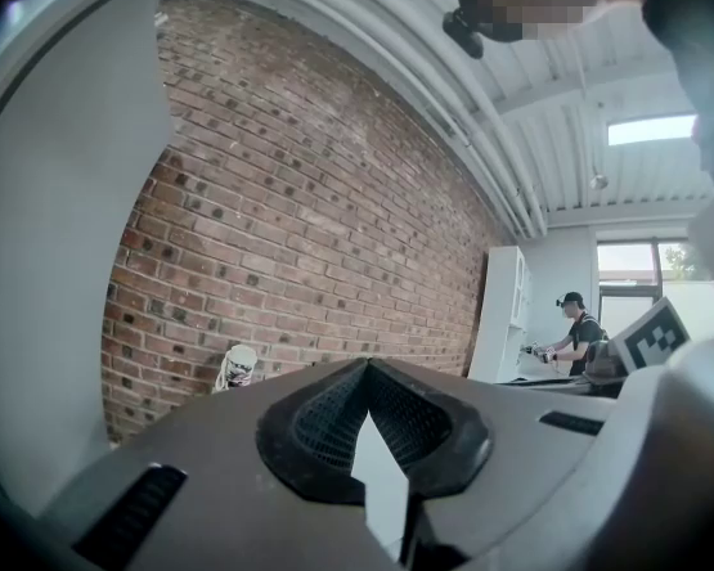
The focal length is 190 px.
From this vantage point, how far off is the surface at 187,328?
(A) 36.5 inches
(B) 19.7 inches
(B)

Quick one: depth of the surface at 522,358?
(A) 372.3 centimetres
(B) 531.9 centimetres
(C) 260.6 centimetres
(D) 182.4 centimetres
(D)

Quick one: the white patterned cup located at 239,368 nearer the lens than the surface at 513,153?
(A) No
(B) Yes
(B)

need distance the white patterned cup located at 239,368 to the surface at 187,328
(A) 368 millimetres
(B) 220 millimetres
(B)

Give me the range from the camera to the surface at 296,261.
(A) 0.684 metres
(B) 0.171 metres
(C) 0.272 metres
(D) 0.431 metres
(A)

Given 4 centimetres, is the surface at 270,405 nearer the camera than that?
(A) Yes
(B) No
(B)

